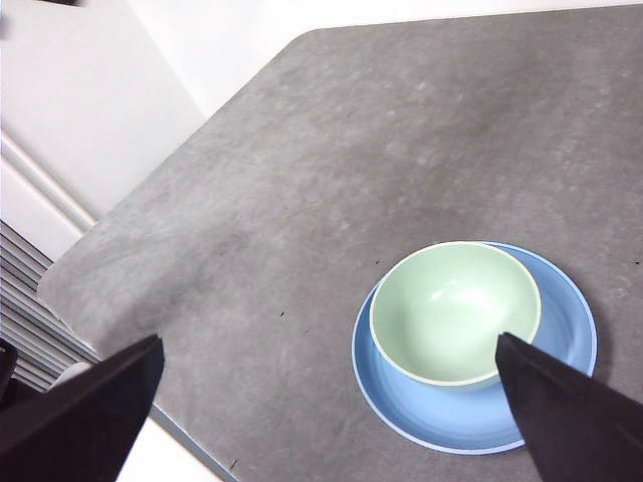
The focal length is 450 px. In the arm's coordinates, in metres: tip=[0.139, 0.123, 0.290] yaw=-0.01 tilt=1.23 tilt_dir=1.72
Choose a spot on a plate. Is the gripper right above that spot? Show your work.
Plate: pixel (575, 331)
Where the gripper would land: below the image
Error right in the image ≈ 0.103 m
Error up in the image ≈ 0.147 m
Image right, in the arm's axes = (cos(yaw), sin(yaw)) = (cos(-0.01), sin(-0.01)) = (1.000, -0.010)
Image up, in the arm's axes = (-sin(yaw), cos(yaw)) = (0.010, 1.000)
Move = error right · image right + error up · image up = 0.103 · (1.000, -0.010) + 0.147 · (0.010, 1.000) = (0.104, 0.146) m
Target = tip + move = (0.139, 0.123) + (0.104, 0.146) = (0.243, 0.269) m
Distance to move = √(0.104² + 0.146²) = 0.179 m
Lined up (within 0.02 m)? 0.179 ≥ 0.02, so no
